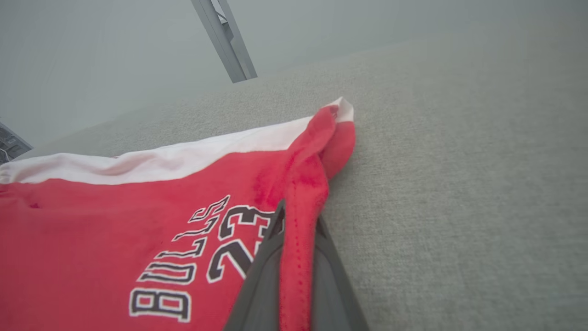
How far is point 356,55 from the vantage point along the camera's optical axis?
257mm

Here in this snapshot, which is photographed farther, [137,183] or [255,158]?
[137,183]

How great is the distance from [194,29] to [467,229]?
0.644 metres

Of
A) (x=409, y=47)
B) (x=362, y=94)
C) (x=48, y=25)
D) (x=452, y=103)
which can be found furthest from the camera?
(x=48, y=25)

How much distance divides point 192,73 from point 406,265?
2.240ft

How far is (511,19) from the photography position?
8.82 inches

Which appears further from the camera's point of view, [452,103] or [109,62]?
[109,62]

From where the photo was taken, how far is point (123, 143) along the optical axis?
262 mm

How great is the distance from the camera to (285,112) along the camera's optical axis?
0.201m

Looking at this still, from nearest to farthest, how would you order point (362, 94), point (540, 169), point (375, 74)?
point (540, 169), point (362, 94), point (375, 74)

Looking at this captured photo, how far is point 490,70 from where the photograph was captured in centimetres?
16.5

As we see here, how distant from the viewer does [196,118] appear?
0.252 m

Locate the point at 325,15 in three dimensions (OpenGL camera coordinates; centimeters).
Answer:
(7.0, 36.0, -47.6)

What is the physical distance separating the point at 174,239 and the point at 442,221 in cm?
12.8

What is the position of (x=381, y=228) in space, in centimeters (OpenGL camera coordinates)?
(4.2, -2.1, -10.6)

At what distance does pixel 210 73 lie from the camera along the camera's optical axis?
597mm

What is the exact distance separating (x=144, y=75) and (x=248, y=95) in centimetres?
54.8

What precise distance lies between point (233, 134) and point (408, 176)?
0.414 feet

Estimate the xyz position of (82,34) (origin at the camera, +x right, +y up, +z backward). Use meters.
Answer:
(-0.530, 0.378, -0.543)

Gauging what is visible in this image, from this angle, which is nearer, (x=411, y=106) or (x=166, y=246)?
(x=166, y=246)

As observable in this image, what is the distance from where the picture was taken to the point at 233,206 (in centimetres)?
11.3

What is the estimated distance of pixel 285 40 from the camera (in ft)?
1.716

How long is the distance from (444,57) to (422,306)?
0.706ft
